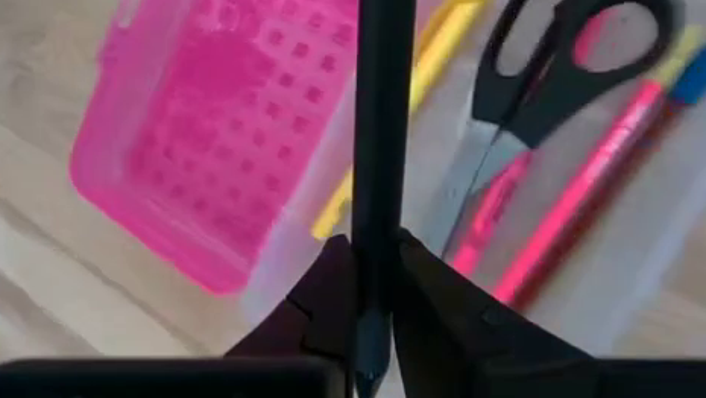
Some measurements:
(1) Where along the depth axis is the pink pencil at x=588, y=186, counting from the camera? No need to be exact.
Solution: 209 mm.
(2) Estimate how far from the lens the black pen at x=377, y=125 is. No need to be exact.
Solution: 87 mm.
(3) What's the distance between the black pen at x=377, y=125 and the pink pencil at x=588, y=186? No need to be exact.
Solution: 154 mm.
